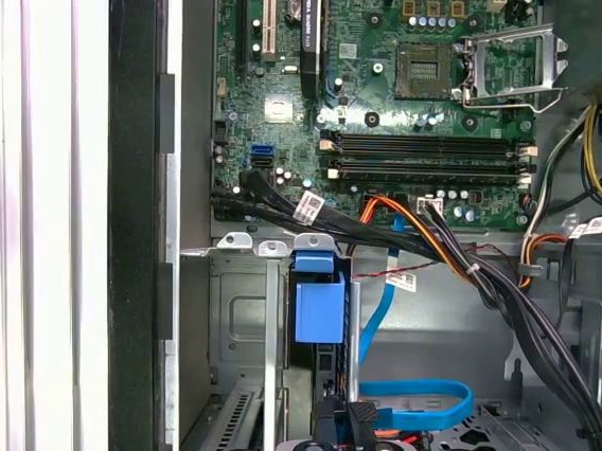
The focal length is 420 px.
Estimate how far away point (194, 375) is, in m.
0.280
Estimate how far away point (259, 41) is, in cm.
31.3
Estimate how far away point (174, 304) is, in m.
0.173
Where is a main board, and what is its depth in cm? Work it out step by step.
Pixel: (339, 103)
Endpoints: (214, 113), (532, 115)
Size in pixels = √((532 - 214)² + (115 - 113)²) = 318 px
Physical size ≈ 24.4 cm
Depth = focal length · physical size / size in pixels = 420 · 24.4 / 318 = 32.2 cm
